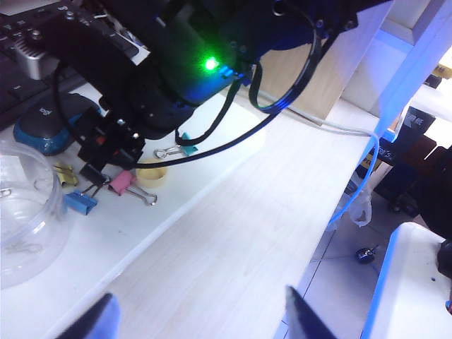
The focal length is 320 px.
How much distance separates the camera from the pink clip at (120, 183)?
32.9 cm

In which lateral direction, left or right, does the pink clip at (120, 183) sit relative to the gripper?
Left

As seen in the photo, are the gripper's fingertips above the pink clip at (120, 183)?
No

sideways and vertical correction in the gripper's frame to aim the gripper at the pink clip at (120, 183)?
Left by 10.7 cm; down by 9.2 cm

